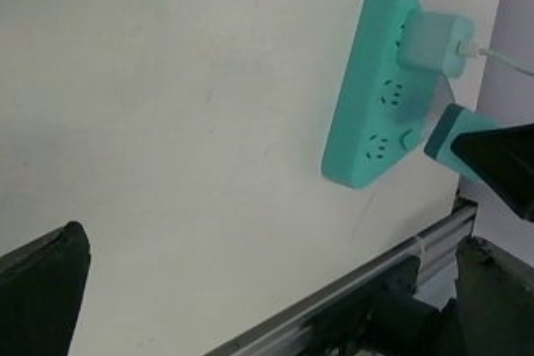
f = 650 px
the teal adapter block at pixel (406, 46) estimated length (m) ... 0.137
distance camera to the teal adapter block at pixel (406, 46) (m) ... 0.462
